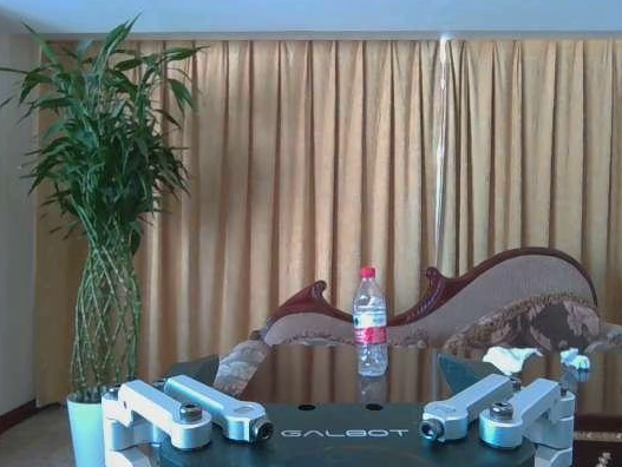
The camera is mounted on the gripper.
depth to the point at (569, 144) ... 2.88 m
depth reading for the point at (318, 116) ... 2.92 m
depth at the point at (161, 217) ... 2.88 m
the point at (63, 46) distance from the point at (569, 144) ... 3.20 m
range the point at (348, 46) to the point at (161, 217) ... 1.57 m
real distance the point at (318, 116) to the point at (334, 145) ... 0.21 m
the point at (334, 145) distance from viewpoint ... 2.90 m
